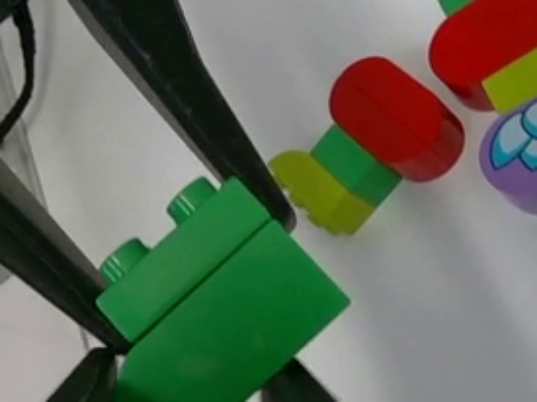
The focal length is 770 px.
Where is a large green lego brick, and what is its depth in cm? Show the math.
Pixel: (270, 299)
Opposite edges: (167, 314), (245, 399)
Span in the image = √((245 - 167)² + (399 - 314)²) = 115 px
True span ≈ 1.9 cm
Distance from the camera = focal length × true span / span in the image = 770 × 1.9 / 115 = 12.7 cm
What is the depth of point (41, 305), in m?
0.51
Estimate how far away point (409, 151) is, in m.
0.34
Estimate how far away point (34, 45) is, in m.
0.56
